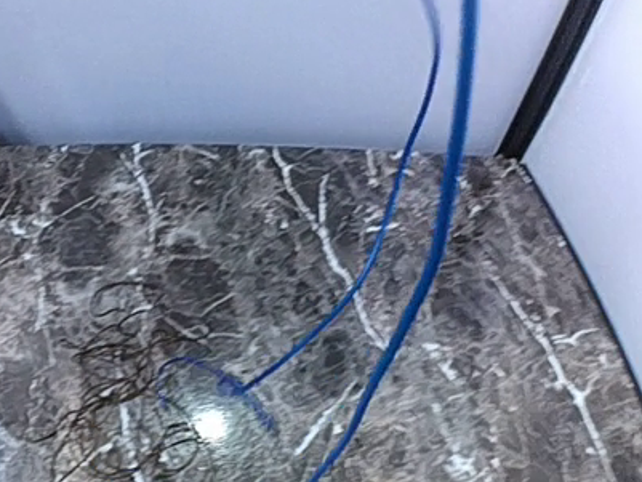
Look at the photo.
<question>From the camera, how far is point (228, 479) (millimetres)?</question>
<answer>379mm.</answer>
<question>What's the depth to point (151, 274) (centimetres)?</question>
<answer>48.5cm.</answer>
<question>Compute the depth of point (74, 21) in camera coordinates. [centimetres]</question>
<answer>52.4cm.</answer>
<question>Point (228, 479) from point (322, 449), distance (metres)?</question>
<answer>0.079m.</answer>
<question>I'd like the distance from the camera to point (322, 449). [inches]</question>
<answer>16.3in.</answer>
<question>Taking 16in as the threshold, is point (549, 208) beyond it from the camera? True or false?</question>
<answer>True.</answer>
